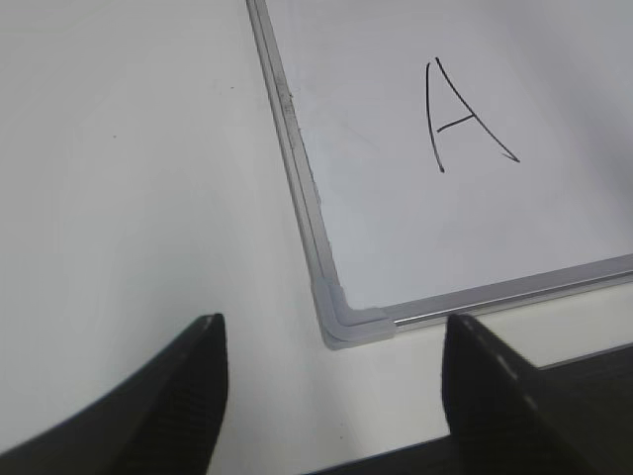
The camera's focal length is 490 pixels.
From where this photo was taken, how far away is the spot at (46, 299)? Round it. 35 centimeters
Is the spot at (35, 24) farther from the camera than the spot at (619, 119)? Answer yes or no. yes
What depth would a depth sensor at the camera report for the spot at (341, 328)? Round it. 32 centimeters
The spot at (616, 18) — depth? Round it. 47 centimeters
